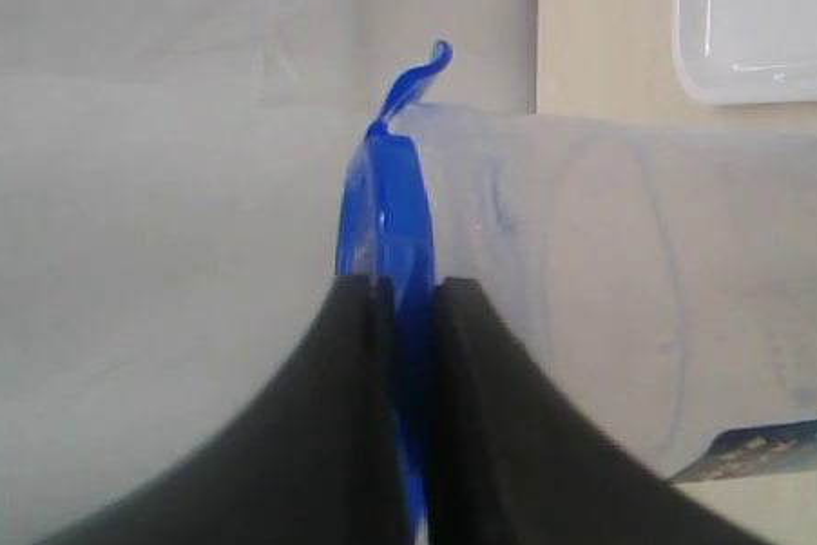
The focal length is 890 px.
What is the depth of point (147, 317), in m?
0.565
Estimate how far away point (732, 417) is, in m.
0.156
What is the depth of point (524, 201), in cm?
14.9
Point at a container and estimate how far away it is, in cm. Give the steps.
Position in the image: (723, 292)
Opposite edges: (683, 477), (708, 132)
Apparent size = sqrt((708 - 683)^2 + (477 - 132)^2) = 346 px
Real size ≈ 6.5 cm
Depth = focal length * real size / apparent size = 890 * 6.5 / 346 = 16.7 cm
